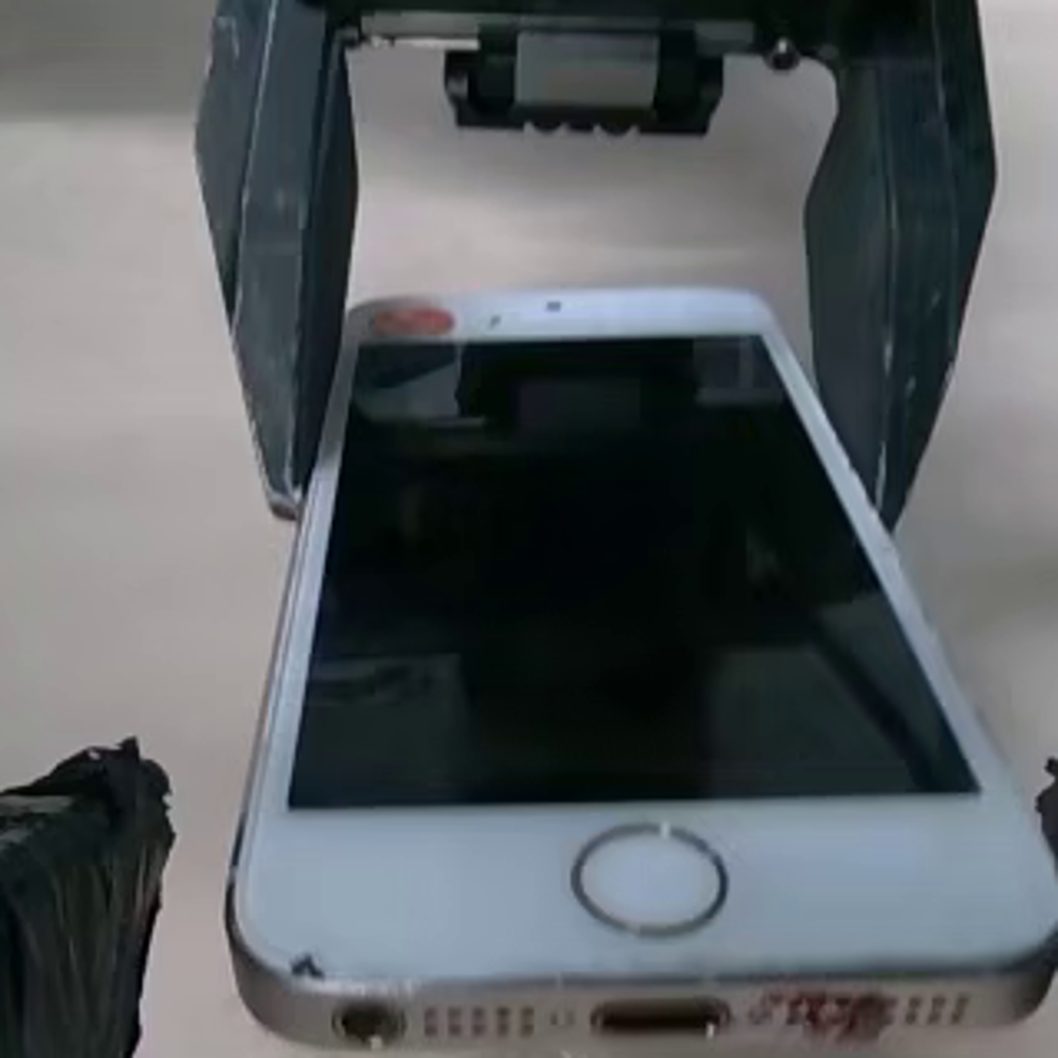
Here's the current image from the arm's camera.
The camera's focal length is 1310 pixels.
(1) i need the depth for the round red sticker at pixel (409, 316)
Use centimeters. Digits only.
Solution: 17
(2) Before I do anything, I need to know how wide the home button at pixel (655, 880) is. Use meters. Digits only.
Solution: 0.01
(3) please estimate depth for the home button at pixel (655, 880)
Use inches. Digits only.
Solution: 4
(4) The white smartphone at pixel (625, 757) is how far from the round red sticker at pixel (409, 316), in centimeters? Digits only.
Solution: 8
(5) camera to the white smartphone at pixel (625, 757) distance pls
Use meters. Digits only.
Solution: 0.11
